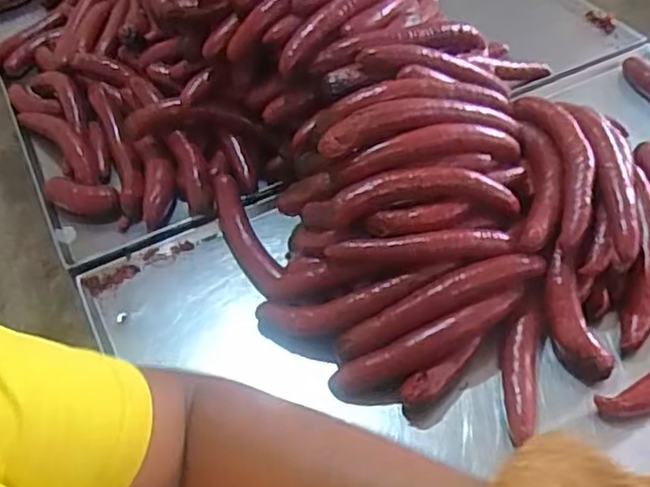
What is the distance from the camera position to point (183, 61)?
101.6cm

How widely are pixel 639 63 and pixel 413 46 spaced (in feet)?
1.640

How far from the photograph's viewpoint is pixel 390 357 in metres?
0.801

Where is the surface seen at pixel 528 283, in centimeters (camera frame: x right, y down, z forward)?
(25.0, 4.9, 83.0)

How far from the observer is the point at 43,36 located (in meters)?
1.231

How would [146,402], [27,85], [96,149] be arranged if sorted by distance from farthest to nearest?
[27,85] > [96,149] > [146,402]

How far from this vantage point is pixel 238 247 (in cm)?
92.7

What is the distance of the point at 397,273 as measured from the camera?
81.2 cm

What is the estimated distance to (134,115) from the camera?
39.78 inches

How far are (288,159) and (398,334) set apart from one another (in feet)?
1.102

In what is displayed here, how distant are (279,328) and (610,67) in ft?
2.505

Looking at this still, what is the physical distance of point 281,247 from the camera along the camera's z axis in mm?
959

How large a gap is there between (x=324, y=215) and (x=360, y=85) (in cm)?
18.2

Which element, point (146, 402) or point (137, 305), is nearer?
point (146, 402)

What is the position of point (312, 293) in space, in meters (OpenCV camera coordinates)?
(-0.016, 0.064, 0.850)

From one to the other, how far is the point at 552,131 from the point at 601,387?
0.343 meters

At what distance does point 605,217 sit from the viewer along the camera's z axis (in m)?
0.839

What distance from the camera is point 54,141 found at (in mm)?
1063

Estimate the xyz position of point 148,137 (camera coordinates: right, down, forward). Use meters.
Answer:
(-0.273, -0.163, 1.022)

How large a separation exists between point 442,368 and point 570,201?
26.8 centimetres

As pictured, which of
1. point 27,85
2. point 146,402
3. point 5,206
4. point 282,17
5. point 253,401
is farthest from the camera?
point 5,206

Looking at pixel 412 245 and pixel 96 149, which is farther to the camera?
pixel 96 149

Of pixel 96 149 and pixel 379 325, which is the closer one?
pixel 379 325
